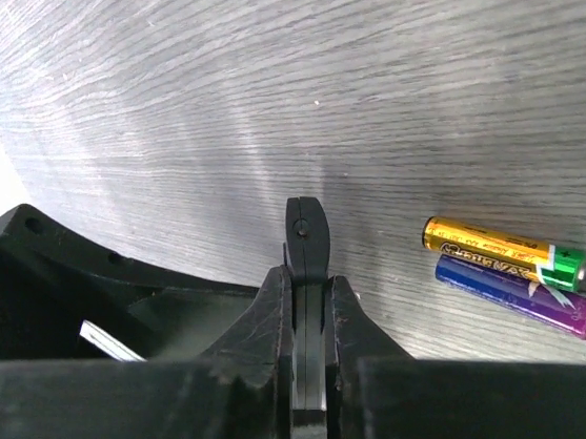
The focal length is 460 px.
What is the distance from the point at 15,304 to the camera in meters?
0.167

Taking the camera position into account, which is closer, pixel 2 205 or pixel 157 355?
pixel 157 355

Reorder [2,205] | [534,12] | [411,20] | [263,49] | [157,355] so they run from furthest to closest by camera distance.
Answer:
[2,205] > [157,355] > [263,49] > [411,20] > [534,12]

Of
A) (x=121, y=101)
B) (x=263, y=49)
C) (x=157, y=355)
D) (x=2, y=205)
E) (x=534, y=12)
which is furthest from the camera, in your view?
(x=2, y=205)

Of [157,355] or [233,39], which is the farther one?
[157,355]

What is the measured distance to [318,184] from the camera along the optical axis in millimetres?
170

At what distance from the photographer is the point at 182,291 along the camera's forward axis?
184 mm

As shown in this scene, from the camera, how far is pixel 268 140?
0.180m

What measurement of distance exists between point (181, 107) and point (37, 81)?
0.626 feet

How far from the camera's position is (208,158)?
0.218 meters

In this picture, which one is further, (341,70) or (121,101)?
(121,101)

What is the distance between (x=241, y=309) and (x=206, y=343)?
25 millimetres

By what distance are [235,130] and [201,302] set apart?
7.3 centimetres

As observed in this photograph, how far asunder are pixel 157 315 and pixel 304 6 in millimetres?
130

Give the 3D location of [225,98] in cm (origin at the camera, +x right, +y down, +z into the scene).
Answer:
(-2.7, -4.9, 18.8)

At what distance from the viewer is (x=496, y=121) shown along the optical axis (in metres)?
0.111

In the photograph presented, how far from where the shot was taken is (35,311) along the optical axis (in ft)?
0.566

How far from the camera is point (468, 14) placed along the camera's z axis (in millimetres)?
105

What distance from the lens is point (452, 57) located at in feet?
0.368

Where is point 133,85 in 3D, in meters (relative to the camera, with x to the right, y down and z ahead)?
(-0.082, -0.069, 0.241)

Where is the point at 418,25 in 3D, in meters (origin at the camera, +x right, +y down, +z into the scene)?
(0.032, -0.050, 0.115)

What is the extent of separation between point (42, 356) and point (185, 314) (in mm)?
52
